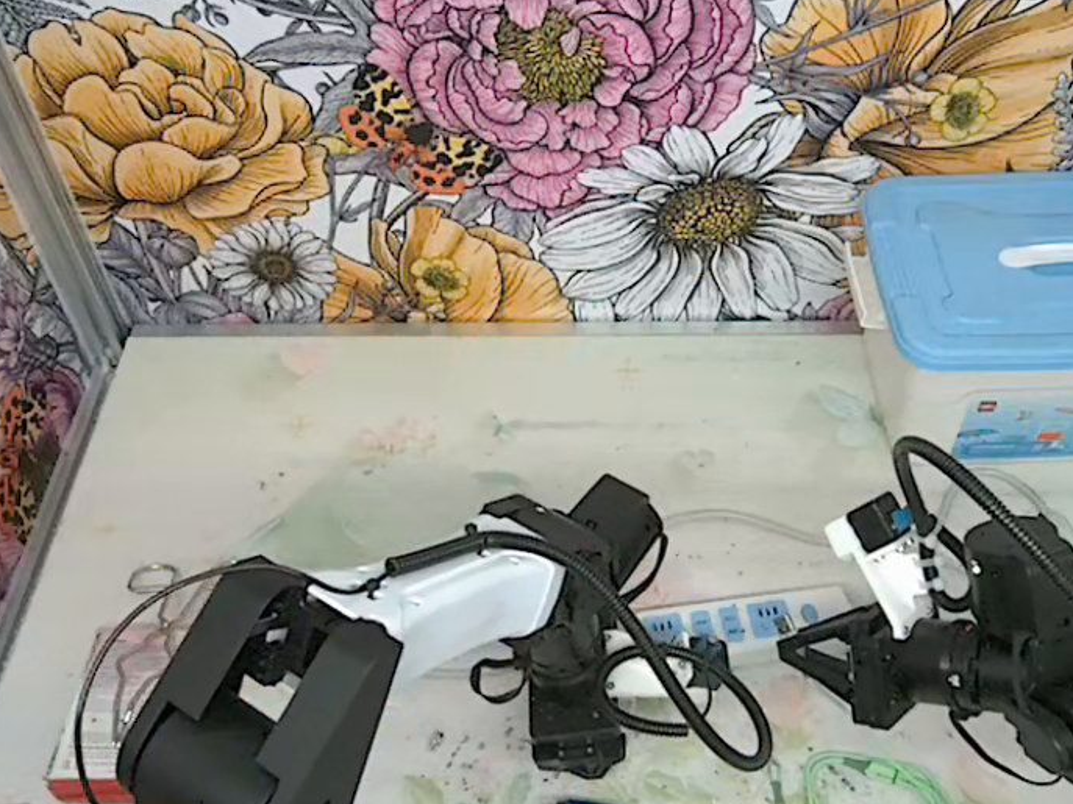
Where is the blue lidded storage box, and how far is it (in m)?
(1005, 316), 1.016 m
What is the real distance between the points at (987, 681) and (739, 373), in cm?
53.2
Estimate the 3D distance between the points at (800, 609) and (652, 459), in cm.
22.6
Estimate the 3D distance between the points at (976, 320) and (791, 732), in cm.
37.8
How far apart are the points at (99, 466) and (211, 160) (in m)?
0.310
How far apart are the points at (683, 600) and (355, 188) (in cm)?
51.3
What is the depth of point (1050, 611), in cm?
70.8
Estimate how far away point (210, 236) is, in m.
1.187
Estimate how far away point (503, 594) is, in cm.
67.6
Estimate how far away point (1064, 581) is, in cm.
70.9
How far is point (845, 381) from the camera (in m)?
1.195
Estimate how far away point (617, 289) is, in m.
1.252
